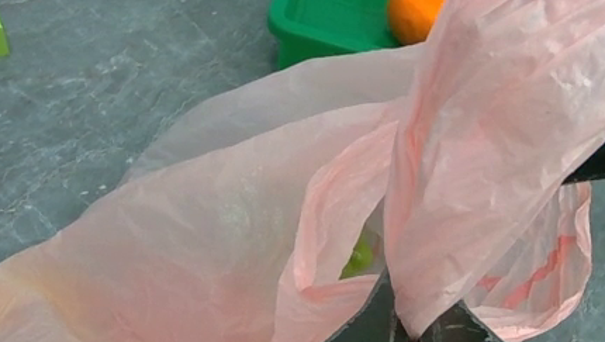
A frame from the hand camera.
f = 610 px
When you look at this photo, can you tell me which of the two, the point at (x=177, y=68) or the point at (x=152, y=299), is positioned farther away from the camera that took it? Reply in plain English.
My answer is the point at (x=177, y=68).
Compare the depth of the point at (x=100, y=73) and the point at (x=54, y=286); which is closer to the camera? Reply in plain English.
The point at (x=54, y=286) is the nearer one.
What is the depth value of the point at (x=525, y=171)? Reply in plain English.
Its depth is about 9.9 centimeters.
